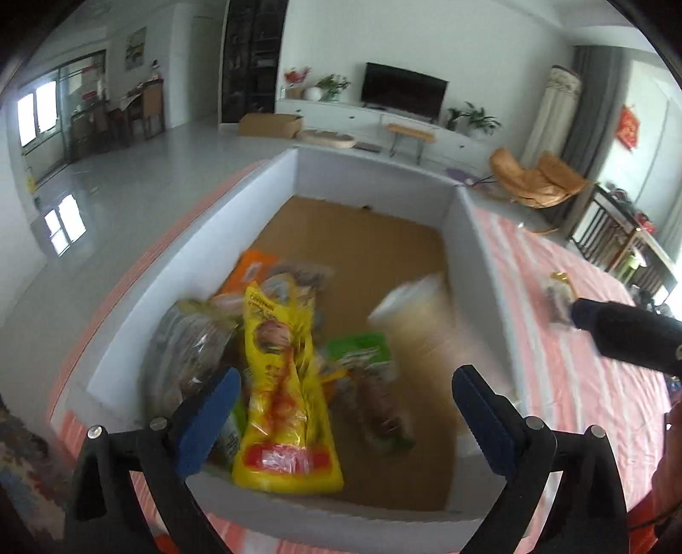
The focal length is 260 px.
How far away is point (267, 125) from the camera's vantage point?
2216 mm

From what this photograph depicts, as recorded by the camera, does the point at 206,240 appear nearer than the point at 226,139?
Yes

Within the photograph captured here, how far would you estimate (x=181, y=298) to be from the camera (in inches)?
8.00

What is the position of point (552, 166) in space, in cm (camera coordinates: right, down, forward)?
(187.1, -113.9, 159.6)

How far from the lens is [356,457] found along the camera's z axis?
17.7cm

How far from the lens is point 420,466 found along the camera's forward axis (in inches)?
7.01

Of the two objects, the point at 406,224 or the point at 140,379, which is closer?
the point at 140,379

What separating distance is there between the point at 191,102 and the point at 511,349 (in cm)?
454.1

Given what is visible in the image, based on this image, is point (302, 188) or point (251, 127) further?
point (251, 127)

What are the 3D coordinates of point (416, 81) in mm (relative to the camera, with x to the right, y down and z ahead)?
(735, -2170, 1973)

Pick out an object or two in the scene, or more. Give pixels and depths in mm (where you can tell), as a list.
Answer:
- yellow packet (286, 384)
- white-walled box (375, 179): 432 mm
- green packet (362, 350): 222 mm

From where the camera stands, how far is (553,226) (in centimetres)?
197.3

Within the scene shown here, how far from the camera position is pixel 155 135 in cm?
253.9

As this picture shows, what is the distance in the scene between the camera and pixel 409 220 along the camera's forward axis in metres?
0.47

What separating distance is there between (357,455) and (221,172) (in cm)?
211.7

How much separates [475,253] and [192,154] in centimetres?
267.5

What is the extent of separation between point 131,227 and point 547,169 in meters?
3.27

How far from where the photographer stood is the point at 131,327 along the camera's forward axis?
141 millimetres
